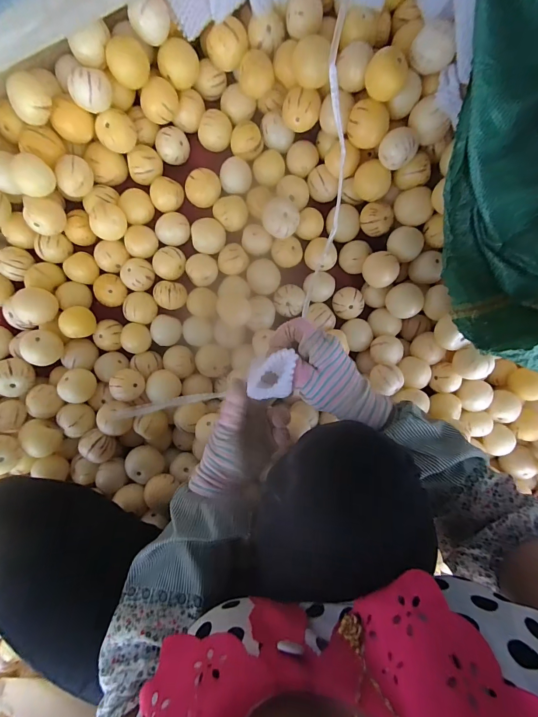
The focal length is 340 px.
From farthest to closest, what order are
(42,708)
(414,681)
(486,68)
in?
(42,708), (486,68), (414,681)

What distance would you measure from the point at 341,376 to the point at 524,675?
224mm

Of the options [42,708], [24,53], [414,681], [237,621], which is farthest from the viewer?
[42,708]

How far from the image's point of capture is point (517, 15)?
33.1 centimetres

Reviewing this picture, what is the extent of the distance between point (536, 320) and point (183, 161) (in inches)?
21.46

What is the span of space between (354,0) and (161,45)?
0.244m

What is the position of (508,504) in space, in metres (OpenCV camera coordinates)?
(0.221, 0.135, 0.314)

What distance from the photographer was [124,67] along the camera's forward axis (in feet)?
1.376

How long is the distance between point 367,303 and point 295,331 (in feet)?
0.809

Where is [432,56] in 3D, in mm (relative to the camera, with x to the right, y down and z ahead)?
(189, -350, 393)

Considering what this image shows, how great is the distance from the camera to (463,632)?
0.175 m

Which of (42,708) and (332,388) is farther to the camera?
(42,708)

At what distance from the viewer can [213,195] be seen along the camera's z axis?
0.499 meters

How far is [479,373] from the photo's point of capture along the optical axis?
466mm

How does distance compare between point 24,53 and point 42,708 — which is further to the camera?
point 42,708

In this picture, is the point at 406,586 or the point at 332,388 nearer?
the point at 406,586

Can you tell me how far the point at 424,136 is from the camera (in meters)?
0.436

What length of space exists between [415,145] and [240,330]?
1.074 feet

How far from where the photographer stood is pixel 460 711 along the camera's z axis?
0.492 feet

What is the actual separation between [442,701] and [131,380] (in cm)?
45.4

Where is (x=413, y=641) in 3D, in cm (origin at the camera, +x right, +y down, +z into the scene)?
(7.4, 14.5, 17.4)

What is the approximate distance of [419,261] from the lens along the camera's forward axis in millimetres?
500

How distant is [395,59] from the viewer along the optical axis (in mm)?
381
